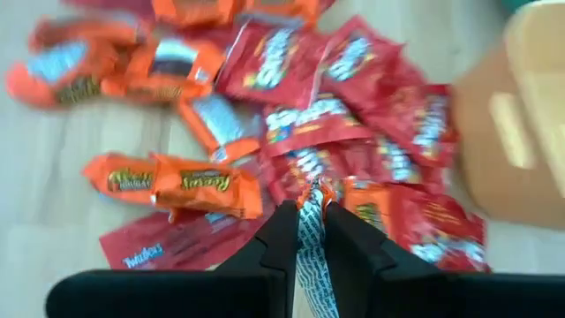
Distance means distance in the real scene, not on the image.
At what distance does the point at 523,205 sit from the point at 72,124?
0.304 metres

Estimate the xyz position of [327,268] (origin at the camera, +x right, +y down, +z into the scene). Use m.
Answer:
(0.015, 0.037, 0.097)

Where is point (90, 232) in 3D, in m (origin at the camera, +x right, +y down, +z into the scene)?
(-0.127, 0.047, 0.187)

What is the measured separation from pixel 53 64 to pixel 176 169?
0.116 meters

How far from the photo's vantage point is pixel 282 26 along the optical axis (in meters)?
0.224

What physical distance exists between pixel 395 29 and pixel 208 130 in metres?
0.187

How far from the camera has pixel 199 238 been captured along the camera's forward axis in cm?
18.6

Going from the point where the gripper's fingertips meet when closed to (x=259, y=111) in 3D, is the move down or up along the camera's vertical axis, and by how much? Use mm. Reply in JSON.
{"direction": "up", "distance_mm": 54}

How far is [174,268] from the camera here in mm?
182

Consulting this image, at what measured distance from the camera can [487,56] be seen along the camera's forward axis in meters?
0.187

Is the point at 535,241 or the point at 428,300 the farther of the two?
the point at 535,241

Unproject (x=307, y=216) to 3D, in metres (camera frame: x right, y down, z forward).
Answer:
(0.008, 0.020, 0.100)

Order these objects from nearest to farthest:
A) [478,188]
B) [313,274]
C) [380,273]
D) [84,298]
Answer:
[84,298], [380,273], [313,274], [478,188]

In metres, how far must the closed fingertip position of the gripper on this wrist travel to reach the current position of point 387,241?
0.040

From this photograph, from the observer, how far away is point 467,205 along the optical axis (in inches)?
8.66

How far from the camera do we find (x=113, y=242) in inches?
7.15

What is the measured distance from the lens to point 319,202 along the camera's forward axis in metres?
0.103

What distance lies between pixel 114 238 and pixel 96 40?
13.4 cm

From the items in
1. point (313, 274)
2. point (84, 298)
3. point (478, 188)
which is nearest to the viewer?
point (84, 298)

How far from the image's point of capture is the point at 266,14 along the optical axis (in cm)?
22.5

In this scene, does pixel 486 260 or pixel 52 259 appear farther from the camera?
pixel 486 260

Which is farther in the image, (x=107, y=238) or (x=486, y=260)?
(x=486, y=260)

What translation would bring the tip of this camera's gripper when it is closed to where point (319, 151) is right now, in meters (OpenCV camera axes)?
(0.014, -0.025, 0.092)

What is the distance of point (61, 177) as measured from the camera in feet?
0.632

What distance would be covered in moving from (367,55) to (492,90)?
0.293 ft

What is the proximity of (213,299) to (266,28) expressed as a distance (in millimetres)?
224

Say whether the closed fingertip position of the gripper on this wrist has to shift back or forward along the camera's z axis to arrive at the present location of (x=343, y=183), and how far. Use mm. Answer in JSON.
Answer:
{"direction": "forward", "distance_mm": 90}
